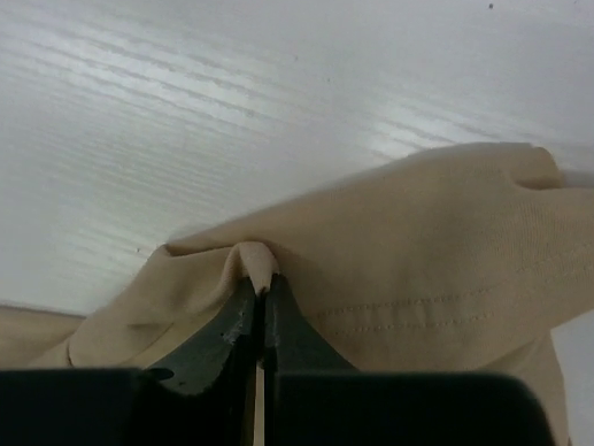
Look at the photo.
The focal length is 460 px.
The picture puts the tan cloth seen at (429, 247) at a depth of 0.14 m.
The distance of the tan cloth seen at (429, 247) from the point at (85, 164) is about 0.11 m.
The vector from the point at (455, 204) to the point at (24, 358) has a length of 0.16 m.
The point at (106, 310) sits 0.16 m from the camera.
